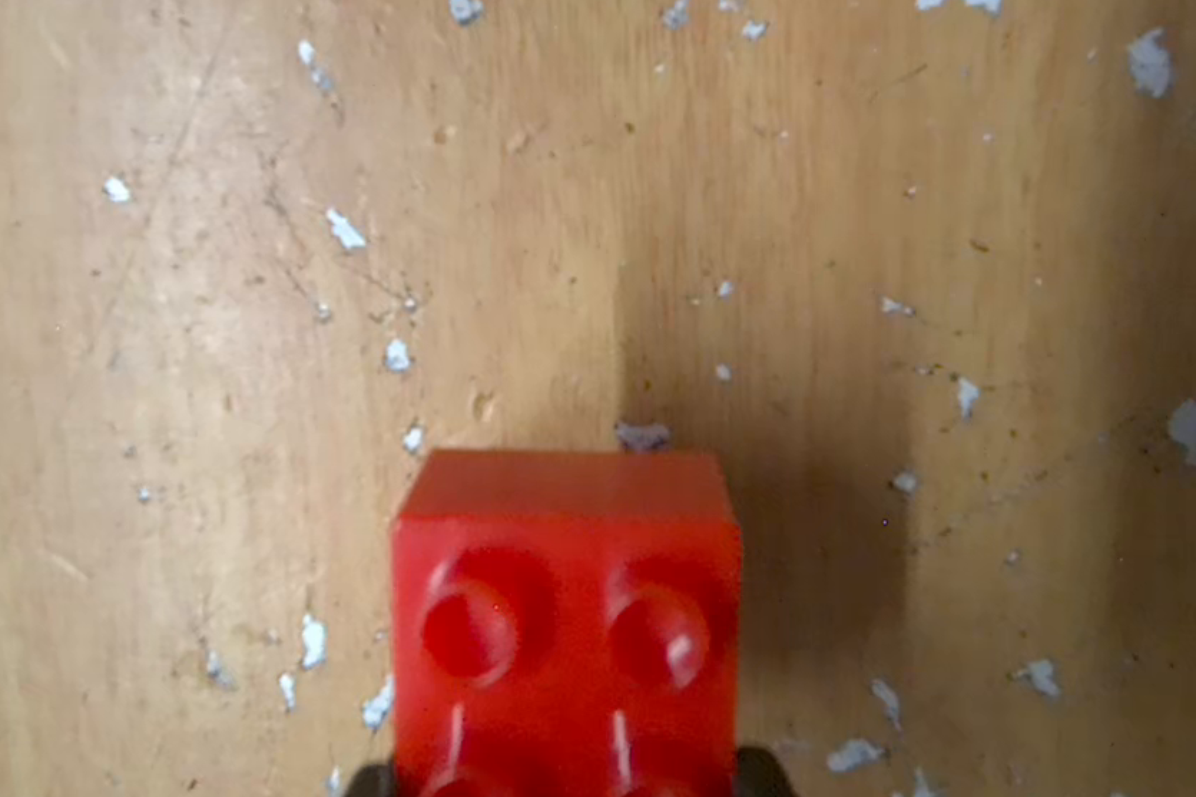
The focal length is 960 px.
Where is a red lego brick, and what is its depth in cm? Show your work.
Pixel: (566, 566)
Endpoints: (400, 791), (729, 791)
Apparent size = 729 - 400 = 329 px
Actual size: about 2.8 cm
Distance = focal length * actual size / apparent size = 960 * 2.8 / 329 = 8.2 cm
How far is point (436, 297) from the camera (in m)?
0.14
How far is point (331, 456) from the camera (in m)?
0.15
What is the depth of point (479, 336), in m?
0.14
